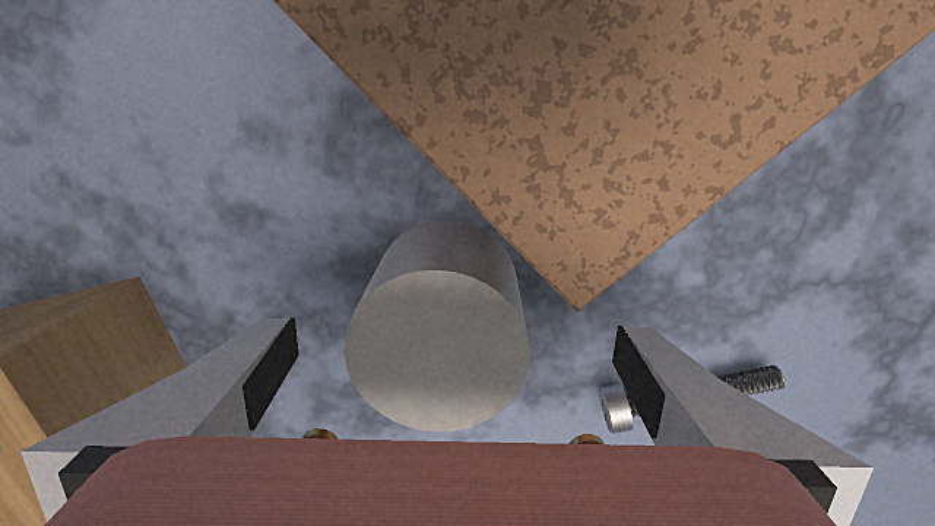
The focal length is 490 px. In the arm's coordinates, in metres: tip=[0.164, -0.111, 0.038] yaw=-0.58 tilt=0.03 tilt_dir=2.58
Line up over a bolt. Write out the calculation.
Bolt: pixel (624, 408)
Going straight down, the gripper lands at: (461, 278)
Gap right in the picture ≈ 0.053 m
Gap up in the picture ≈ -0.037 m
Picture right, in the arm's axes = (cos(yaw), sin(yaw)) = (cos(-0.58), sin(-0.58)) = (0.836, -0.548)
Picture up, in the arm's axes = (-sin(yaw), cos(yaw)) = (0.548, 0.836)
Move = gap right × picture right + gap up × picture up = 0.053 × (0.836, -0.548) + (-0.037) × (0.548, 0.836) = (0.024, -0.060) m
Goal = tip + move = (0.164, -0.111) + (0.024, -0.060) = (0.188, -0.171) m
Length of the move = √(0.024² + (-0.060)²) = 0.065 m
Lined up before the move (within 0.02 m)? 0.065 ≥ 0.02, so no
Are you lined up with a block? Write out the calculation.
Block: pixel (72, 373)
Going straight down, the gripper lands at: (461, 278)
Gap right in the picture ≈ -0.099 m
Gap up in the picture ≈ -0.016 m
Picture right, in the arm's axes = (cos(yaw), sin(yaw)) = (cos(-0.58), sin(-0.58)) = (0.836, -0.548)
Picture up, in the arm's axes = (-sin(yaw), cos(yaw)) = (0.548, 0.836)
Move = gap right × picture right + gap up × picture up = -0.099 × (0.836, -0.548) + (-0.016) × (0.548, 0.836) = (-0.092, 0.041) m
Goal = tip + move = (0.164, -0.111) + (-0.092, 0.041) = (0.072, -0.070) m
Length of the move = √((-0.092)² + 0.041²) = 0.101 m
Lined up (within 0.02 m)? 0.101 ≥ 0.02, so no
